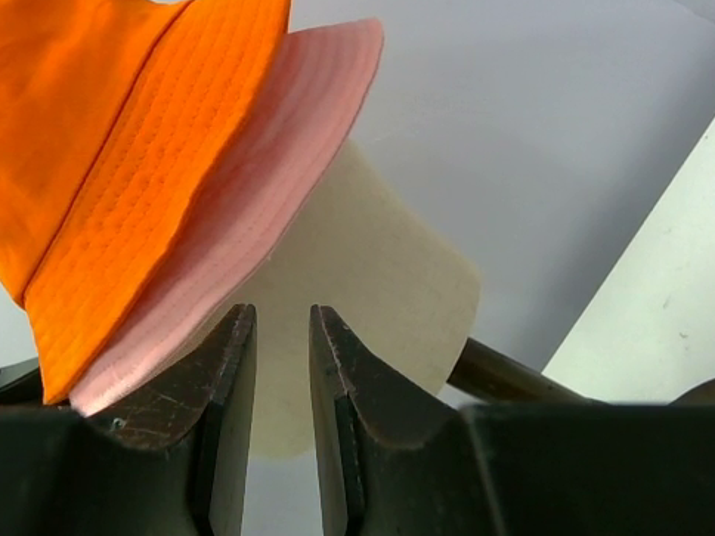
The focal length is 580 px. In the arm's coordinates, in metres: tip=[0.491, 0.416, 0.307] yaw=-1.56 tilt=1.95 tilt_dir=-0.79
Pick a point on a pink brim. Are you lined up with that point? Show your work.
Pink brim: at (313, 93)
Where the gripper would land, going straight down: right of the picture
Gap right in the picture: about 0.077 m (measured in the arm's xy plane; from this camera angle, the point appears left of the landing spot)
Gap up in the picture: about 0.104 m
Picture right, in the arm's axes = (cos(yaw), sin(yaw)) = (cos(-1.56), sin(-1.56)) = (0.011, -1.000)
Picture up, in the arm's axes = (-sin(yaw), cos(yaw)) = (1.000, 0.011)
Move = gap right * picture right + gap up * picture up = 0.077 * (0.011, -1.000) + 0.104 * (1.000, 0.011) = (0.105, -0.076) m
New position = tip + move = (0.491, 0.416) + (0.105, -0.076) = (0.596, 0.340) m
Length of the move = sqrt(0.105^2 + (-0.076)^2) = 0.130 m
Lined up (within 0.02 m)? 0.130 >= 0.02, so no
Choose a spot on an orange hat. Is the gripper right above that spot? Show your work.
Orange hat: at (81, 102)
Where the gripper would land, going straight down: right of the picture
Gap right in the picture: about 0.024 m (measured in the arm's xy plane; from this camera angle, the point appears left of the landing spot)
Gap up in the picture: about 0.106 m
Picture right, in the arm's axes = (cos(yaw), sin(yaw)) = (cos(-1.56), sin(-1.56)) = (0.011, -1.000)
Picture up, in the arm's axes = (-sin(yaw), cos(yaw)) = (1.000, 0.011)
Move = gap right * picture right + gap up * picture up = 0.024 * (0.011, -1.000) + 0.106 * (1.000, 0.011) = (0.106, -0.023) m
New position = tip + move = (0.491, 0.416) + (0.106, -0.023) = (0.597, 0.393) m
Length of the move = sqrt(0.106^2 + (-0.023)^2) = 0.108 m
Lined up (within 0.02 m)? 0.108 >= 0.02, so no
